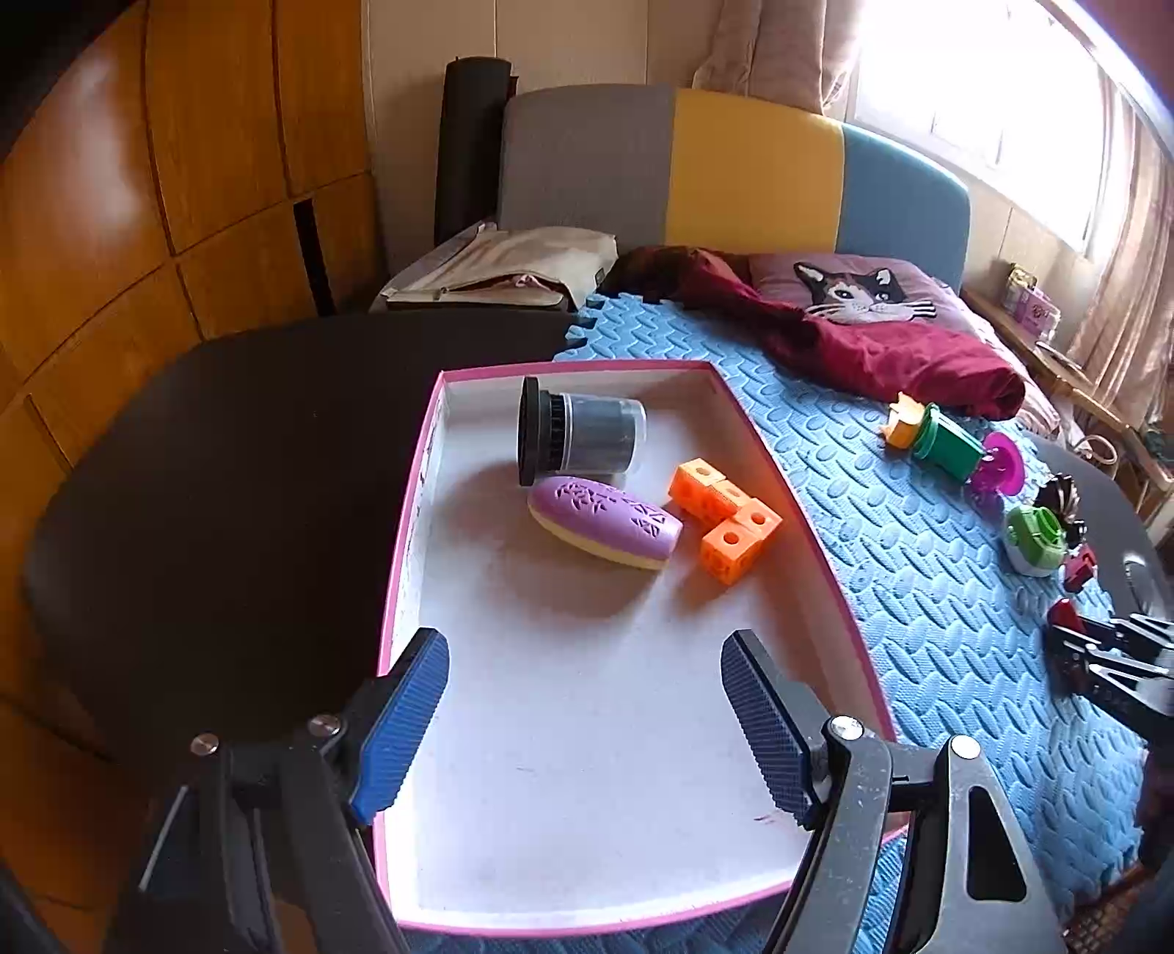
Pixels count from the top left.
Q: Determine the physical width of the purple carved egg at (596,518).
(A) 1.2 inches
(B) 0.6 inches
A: (A)
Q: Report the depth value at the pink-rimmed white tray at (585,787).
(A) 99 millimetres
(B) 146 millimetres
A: (B)
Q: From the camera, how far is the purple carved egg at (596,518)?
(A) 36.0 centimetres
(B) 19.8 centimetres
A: (B)
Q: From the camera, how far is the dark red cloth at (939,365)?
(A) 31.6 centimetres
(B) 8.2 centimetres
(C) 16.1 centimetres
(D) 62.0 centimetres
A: (A)
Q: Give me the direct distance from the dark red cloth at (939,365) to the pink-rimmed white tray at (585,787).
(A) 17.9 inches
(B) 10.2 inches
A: (A)
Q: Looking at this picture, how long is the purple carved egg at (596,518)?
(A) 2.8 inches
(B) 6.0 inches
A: (A)
